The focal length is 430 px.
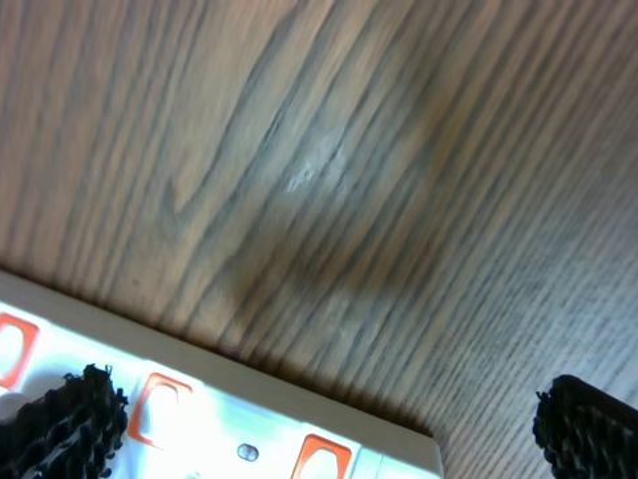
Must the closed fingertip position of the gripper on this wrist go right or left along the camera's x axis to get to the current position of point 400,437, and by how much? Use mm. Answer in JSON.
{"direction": "right", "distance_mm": 23}

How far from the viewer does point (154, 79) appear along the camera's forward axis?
138mm

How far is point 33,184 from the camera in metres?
0.153

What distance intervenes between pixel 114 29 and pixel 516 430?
0.186 metres

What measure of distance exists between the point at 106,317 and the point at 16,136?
6.9 centimetres

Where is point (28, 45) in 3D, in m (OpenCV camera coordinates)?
(-0.093, -0.062, 0.142)

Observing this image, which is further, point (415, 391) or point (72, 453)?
point (415, 391)

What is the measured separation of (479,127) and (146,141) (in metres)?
0.105

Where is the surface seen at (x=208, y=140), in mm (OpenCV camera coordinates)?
(-35, -32, 139)

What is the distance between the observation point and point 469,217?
0.131m

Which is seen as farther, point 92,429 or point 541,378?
point 541,378

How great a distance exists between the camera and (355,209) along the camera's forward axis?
0.137m

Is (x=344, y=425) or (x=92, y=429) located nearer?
(x=92, y=429)

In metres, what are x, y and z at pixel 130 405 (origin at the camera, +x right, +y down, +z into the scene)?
(-0.059, 0.052, 0.139)

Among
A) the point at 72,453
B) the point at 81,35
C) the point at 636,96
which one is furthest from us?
the point at 81,35

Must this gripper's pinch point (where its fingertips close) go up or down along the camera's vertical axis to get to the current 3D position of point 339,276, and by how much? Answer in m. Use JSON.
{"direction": "up", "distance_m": 0.022}

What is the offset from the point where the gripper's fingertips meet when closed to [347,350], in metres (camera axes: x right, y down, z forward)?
(0.005, 0.004, 0.053)

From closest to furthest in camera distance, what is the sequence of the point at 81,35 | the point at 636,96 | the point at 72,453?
the point at 72,453 < the point at 636,96 < the point at 81,35

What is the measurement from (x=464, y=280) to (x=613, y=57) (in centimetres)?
7.6

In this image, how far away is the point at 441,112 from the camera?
0.126 meters

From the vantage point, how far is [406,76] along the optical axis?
0.125 meters

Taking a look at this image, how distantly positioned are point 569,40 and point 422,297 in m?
0.086

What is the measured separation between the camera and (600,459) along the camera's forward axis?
7.6cm

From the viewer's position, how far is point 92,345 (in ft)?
0.464

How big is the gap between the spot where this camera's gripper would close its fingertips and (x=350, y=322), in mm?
52

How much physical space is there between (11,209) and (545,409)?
0.588ft

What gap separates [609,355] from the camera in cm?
13.4
